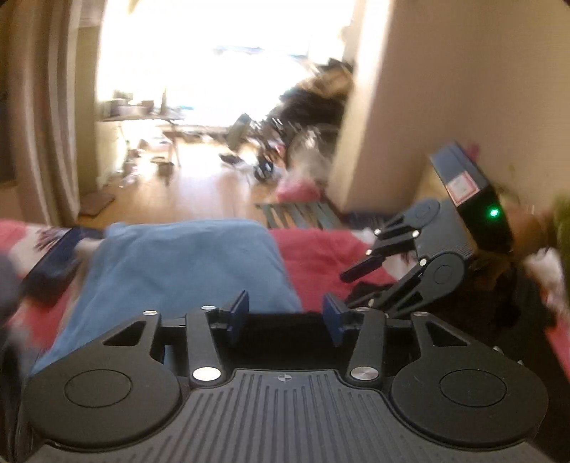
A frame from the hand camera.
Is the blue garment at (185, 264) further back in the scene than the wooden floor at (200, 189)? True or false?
false

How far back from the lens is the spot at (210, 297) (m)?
0.220 metres

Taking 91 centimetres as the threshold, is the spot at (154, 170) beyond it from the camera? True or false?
true

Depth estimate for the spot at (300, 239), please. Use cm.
42.7 centimetres

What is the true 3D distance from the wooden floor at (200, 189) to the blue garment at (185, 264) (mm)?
1381 millimetres

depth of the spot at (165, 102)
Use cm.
127.6 centimetres

